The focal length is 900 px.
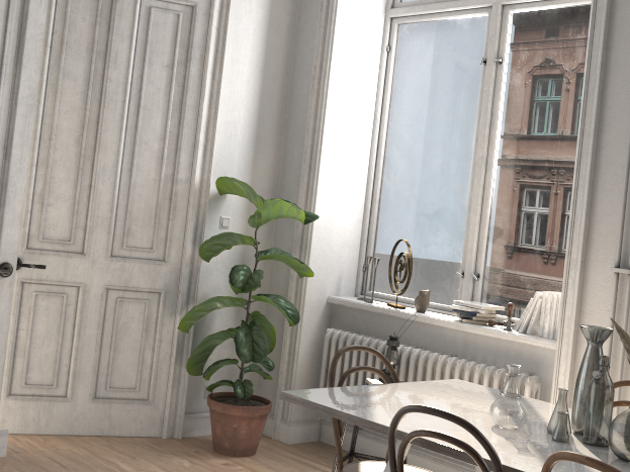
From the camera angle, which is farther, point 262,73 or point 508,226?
point 262,73

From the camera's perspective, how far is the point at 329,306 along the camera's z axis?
590 cm

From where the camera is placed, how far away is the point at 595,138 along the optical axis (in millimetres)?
4358

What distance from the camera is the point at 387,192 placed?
5977 millimetres

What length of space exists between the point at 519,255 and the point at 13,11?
3114 mm

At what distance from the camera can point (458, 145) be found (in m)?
5.59

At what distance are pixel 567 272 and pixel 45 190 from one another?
295 centimetres

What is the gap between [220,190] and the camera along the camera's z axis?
219 inches

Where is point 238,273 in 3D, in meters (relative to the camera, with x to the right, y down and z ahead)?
(-0.44, 0.21, 5.18)

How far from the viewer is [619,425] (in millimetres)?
2918

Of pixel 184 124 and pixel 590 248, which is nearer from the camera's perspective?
pixel 590 248

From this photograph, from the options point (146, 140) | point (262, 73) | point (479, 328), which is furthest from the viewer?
point (262, 73)

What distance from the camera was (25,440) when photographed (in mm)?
5117

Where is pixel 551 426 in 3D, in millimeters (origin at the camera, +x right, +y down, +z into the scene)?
(828, 664, 3214)

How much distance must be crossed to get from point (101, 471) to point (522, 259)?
8.55 ft

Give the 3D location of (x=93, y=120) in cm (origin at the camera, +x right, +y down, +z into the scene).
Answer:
(-132, -69, 527)

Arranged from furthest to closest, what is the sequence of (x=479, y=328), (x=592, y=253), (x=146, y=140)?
1. (x=146, y=140)
2. (x=479, y=328)
3. (x=592, y=253)

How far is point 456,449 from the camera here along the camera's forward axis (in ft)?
9.26

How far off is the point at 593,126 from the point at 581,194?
0.33 m

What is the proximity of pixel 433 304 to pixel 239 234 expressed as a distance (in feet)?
4.22

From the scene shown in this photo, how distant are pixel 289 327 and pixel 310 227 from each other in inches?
25.9

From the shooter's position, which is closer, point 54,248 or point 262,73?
point 54,248

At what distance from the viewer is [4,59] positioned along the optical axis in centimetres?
460
